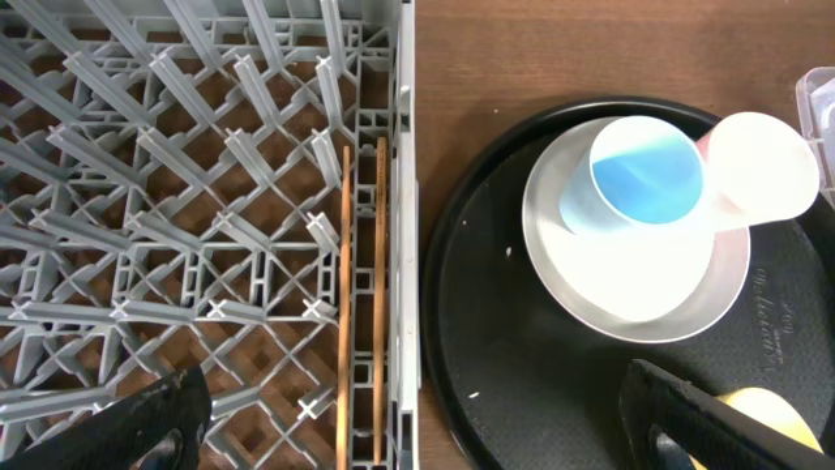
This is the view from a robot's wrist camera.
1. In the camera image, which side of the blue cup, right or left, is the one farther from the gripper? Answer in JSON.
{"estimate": "right"}
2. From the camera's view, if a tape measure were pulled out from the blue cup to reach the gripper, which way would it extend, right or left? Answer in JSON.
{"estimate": "left"}
